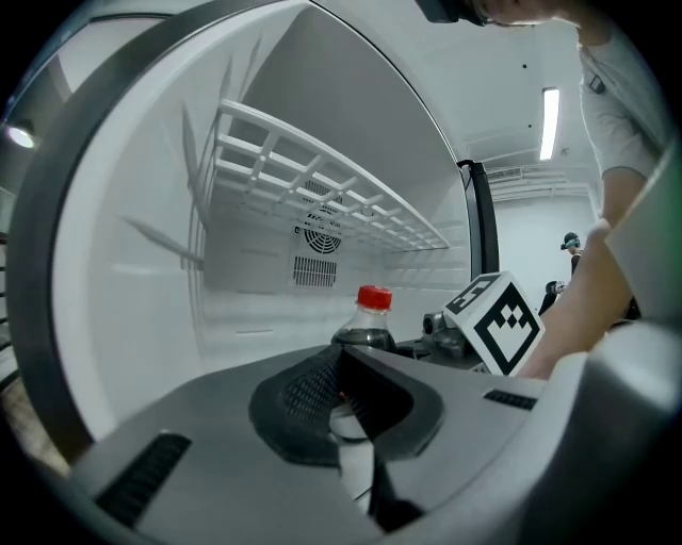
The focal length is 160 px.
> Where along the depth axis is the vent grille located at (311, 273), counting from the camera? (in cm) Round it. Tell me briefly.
The camera sees the vent grille located at (311, 273) at a depth of 28 cm.
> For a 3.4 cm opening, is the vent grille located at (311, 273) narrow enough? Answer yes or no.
No.
